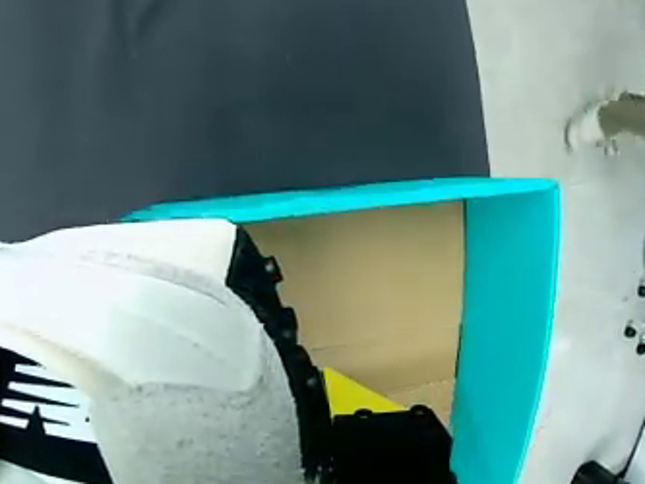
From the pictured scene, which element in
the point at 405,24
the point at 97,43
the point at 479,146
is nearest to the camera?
the point at 97,43

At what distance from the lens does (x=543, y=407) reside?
5.095 ft

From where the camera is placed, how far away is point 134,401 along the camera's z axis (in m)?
0.063

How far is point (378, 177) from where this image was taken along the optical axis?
0.374 meters

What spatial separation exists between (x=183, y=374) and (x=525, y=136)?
4.943 feet

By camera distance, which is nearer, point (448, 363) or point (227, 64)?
point (227, 64)

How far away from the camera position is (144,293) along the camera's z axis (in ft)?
0.255

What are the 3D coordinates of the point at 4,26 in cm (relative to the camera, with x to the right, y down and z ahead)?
(-30.7, -21.0, 26.5)

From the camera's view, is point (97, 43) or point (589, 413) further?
point (589, 413)

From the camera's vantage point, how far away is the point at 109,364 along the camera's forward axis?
65mm

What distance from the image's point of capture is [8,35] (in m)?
0.268

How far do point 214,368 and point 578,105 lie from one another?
5.729 ft

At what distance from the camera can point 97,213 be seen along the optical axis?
12.67 inches

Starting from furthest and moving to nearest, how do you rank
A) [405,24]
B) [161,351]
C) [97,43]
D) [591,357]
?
[591,357] > [405,24] > [97,43] > [161,351]

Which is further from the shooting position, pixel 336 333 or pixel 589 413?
pixel 589 413

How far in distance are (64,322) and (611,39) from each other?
6.883 feet

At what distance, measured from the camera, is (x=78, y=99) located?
30.0 centimetres

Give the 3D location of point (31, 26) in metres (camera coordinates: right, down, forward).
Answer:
(-0.274, -0.204, 0.274)

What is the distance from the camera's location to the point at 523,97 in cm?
128.2

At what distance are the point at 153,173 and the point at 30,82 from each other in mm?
158

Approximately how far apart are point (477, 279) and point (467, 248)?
0.111ft

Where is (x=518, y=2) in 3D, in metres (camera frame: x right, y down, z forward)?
(0.762, -0.884, 1.219)

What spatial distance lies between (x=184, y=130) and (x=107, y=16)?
138 millimetres
